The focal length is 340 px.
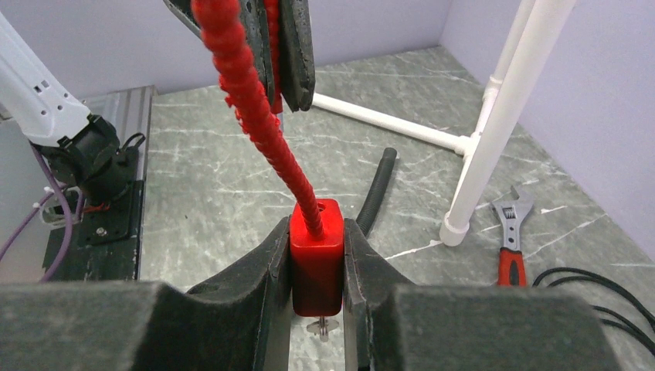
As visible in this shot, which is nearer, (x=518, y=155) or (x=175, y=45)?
(x=518, y=155)

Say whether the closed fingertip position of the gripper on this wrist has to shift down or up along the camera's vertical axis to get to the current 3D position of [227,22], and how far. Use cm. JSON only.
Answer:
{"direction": "up", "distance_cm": 4.0}

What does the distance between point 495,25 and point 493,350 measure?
0.789m

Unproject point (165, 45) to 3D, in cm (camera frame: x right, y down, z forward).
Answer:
(-34.6, -28.4, 68.5)

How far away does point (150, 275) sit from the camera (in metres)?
0.467

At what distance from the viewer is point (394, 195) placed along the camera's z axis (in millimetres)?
552

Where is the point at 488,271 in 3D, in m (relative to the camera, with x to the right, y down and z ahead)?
(0.217, 0.123, 0.467)

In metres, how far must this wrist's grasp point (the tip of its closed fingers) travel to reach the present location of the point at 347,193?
0.406

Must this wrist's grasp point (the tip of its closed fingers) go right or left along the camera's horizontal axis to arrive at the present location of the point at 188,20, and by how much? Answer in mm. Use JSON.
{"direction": "left", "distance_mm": 49}

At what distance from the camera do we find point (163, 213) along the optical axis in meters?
0.533

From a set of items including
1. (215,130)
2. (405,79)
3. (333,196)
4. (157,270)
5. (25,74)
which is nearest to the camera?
(25,74)

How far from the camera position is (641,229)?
0.487 meters

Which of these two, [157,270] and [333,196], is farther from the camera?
[333,196]

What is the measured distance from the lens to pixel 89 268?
468mm

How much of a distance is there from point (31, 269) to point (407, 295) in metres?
0.623

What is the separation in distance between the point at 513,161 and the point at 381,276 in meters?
0.607

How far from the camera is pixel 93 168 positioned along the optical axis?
458 mm

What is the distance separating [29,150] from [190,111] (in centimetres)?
29.2

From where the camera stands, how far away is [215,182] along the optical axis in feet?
1.876

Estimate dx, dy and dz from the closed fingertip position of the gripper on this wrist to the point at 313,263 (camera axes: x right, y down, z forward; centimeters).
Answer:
(-0.1, 0.7, -4.1)

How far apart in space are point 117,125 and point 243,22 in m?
0.702

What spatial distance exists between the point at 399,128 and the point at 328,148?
5.50 inches

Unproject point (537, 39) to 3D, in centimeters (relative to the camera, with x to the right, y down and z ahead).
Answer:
(15.8, -11.1, 25.6)

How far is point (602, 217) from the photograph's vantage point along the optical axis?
0.522m

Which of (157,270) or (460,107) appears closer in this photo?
(157,270)

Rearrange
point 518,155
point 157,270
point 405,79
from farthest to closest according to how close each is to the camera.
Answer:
point 405,79 > point 518,155 > point 157,270

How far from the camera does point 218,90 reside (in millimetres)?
735
